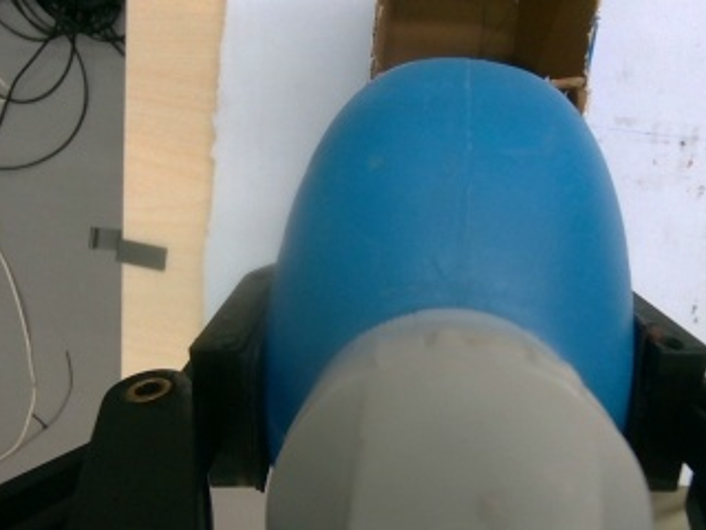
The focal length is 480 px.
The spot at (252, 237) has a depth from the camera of 41.2 cm.
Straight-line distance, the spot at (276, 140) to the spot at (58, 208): 96.0 cm.
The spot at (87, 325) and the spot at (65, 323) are 5.5 cm apart.
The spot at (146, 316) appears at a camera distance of 44.7 cm.
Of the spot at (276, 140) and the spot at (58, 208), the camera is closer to the spot at (276, 140).
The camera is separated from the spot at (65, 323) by 119.2 cm.
